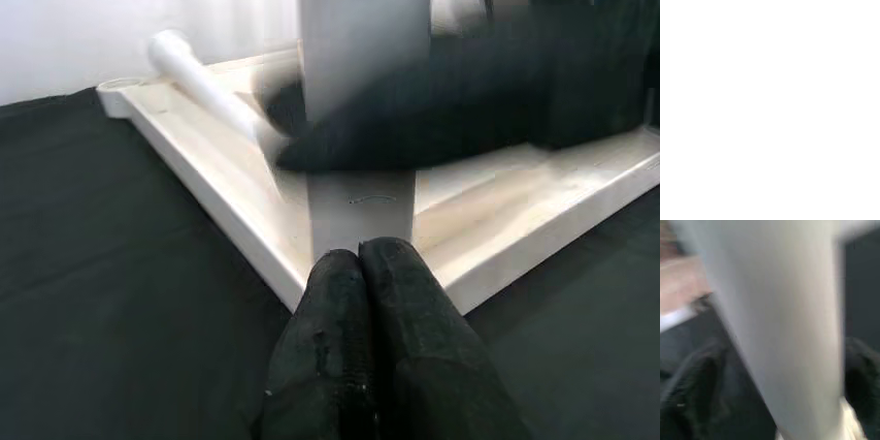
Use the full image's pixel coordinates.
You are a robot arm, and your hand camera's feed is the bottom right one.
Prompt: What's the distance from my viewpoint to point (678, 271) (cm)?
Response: Maybe 87.8 cm.

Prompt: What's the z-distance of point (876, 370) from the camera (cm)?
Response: The camera is 6.7 cm from point (876, 370).

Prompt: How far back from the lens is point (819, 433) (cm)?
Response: The depth is 8.4 cm.

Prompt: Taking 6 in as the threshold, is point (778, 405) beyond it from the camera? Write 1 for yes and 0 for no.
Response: 0

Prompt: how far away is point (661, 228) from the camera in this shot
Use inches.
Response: 31.7 in.

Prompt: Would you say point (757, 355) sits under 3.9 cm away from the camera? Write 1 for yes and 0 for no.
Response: 0

